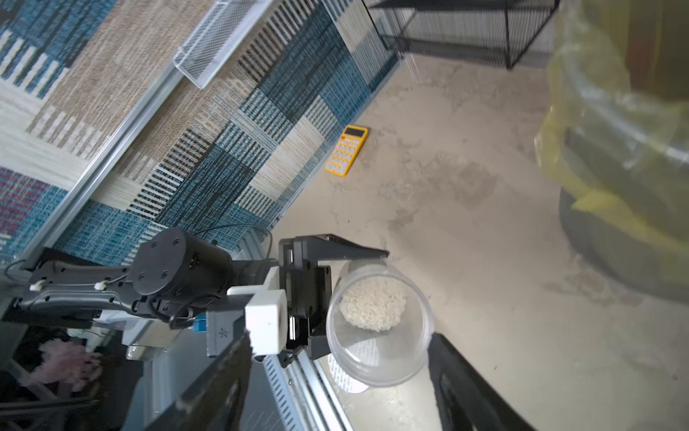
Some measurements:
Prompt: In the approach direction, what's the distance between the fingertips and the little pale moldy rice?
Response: The little pale moldy rice is 5.1 cm ahead.

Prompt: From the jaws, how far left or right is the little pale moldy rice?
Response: It's 2.7 cm to the right.

